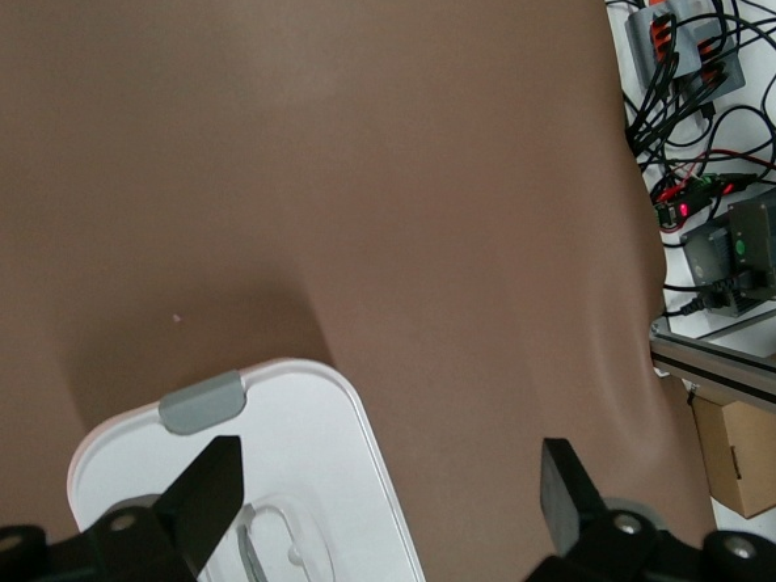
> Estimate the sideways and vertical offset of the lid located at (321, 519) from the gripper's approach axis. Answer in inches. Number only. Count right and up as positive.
(-3.1, -6.9)
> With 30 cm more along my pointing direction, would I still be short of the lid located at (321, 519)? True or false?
false
